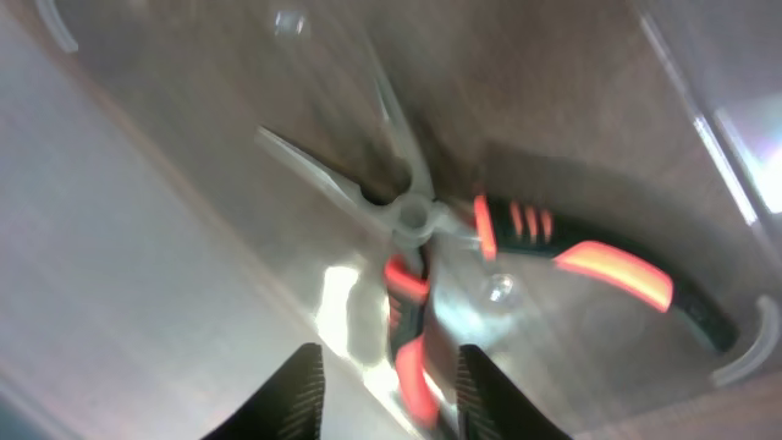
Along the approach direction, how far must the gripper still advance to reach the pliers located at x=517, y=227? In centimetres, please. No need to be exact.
4 centimetres

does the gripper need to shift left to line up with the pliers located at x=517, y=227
No

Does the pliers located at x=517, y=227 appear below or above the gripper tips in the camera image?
Above

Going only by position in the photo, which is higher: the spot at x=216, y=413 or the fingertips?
The fingertips

